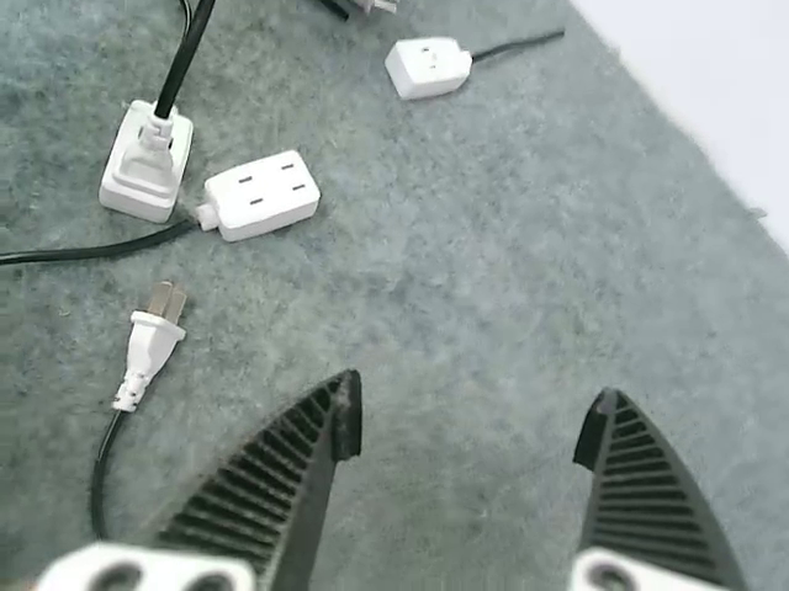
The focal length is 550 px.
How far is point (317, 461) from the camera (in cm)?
10.1
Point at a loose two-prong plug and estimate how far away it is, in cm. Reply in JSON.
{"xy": [151, 346], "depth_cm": 22.1}
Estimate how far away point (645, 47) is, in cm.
46.3
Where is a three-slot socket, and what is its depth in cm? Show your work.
Position in the image: (259, 193)
Edges: (213, 212), (313, 179)
Size in pixels = √((313 − 213)² + (212 − 179)²) = 105 px
Real size ≈ 5.0 cm
Depth = focal length × real size ÷ size in pixels = 550 × 5.0 ÷ 105 = 26.2 cm
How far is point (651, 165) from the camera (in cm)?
44.6
